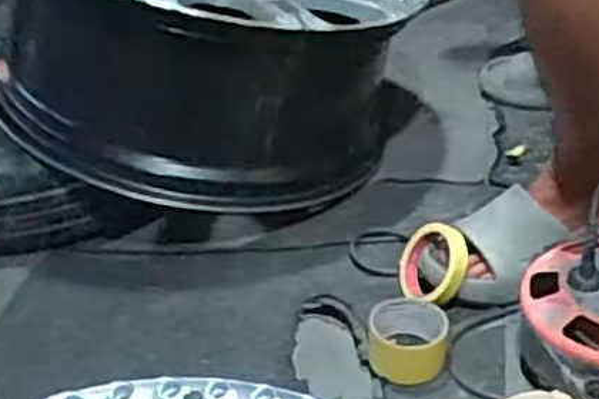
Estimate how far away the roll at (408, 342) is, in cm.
97.3
